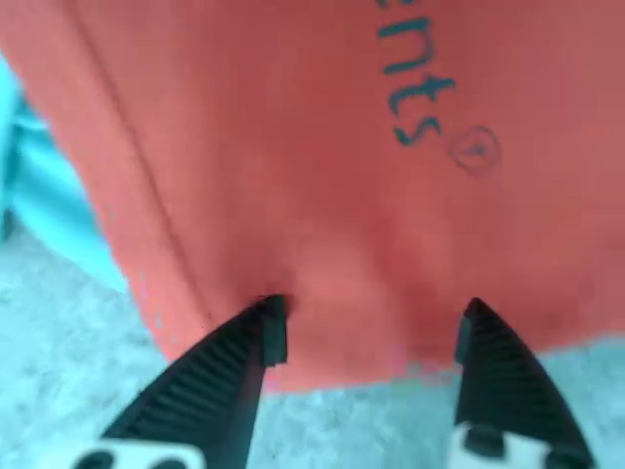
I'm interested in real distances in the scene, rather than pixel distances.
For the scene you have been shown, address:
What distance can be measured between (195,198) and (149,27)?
4.4cm

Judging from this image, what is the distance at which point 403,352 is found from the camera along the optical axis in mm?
138

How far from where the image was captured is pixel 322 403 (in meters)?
0.161

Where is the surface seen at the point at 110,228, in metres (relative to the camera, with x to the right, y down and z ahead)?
(-0.058, -0.002, 0.128)

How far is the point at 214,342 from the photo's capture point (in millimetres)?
105

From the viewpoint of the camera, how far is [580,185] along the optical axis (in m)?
0.122

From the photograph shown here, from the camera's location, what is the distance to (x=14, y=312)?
0.470 feet

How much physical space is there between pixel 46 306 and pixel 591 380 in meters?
0.190

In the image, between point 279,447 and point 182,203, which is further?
point 279,447

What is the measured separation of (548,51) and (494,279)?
0.061 m

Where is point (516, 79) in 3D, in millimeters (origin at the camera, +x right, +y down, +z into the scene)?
(52, -40, 112)

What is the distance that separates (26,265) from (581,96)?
0.543ft

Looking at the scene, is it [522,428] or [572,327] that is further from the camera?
[572,327]

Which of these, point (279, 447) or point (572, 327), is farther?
point (279, 447)

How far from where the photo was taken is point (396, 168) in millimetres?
116

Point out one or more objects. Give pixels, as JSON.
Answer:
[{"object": "red cloth", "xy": [322, 176]}]

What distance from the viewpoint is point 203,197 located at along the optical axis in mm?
123

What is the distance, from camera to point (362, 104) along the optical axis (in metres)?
0.114
